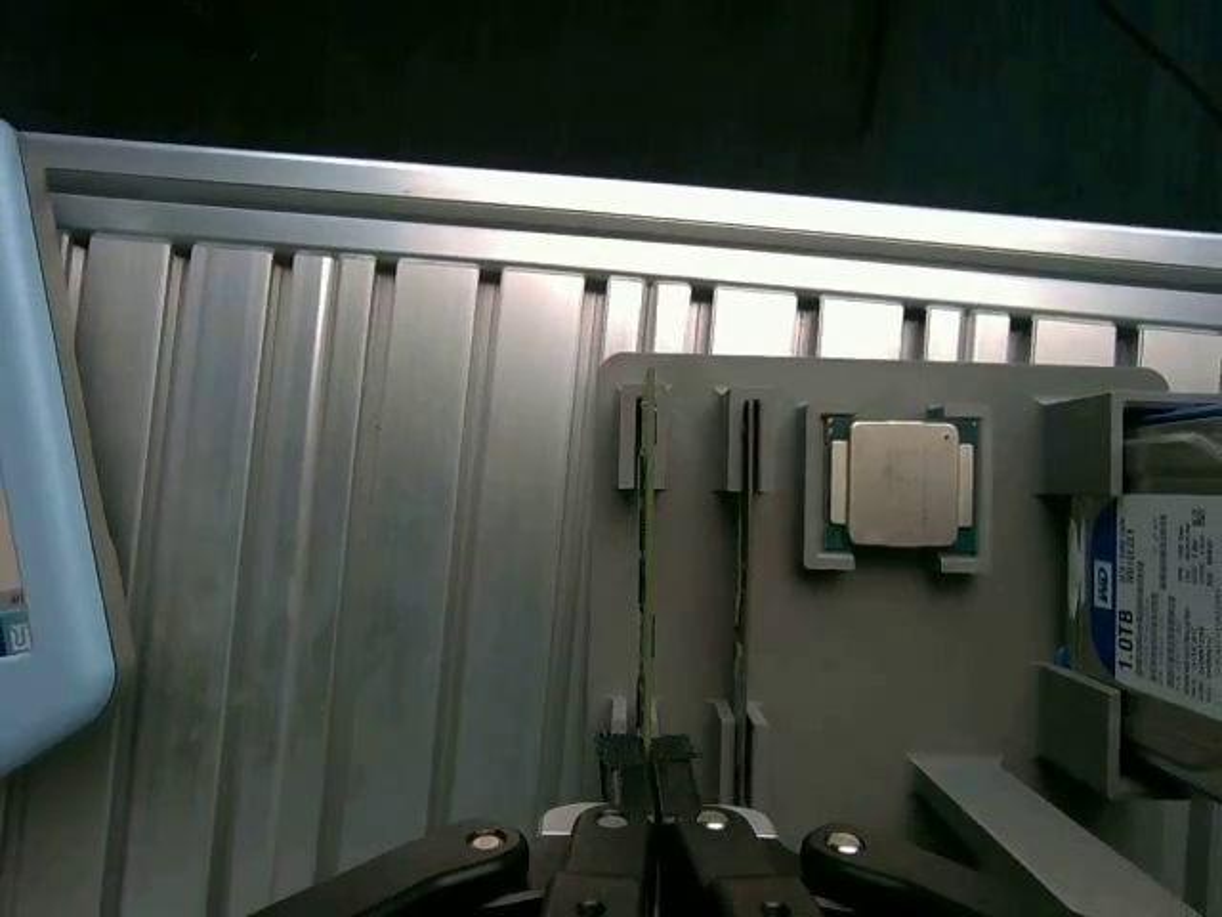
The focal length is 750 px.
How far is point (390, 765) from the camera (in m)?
0.275
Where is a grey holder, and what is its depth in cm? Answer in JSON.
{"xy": [860, 669], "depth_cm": 26.6}
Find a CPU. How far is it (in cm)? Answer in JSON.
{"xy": [902, 484], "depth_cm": 25.5}
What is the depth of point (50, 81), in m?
1.163
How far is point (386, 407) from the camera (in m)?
0.281
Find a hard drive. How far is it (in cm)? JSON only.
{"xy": [1169, 612], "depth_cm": 21.1}
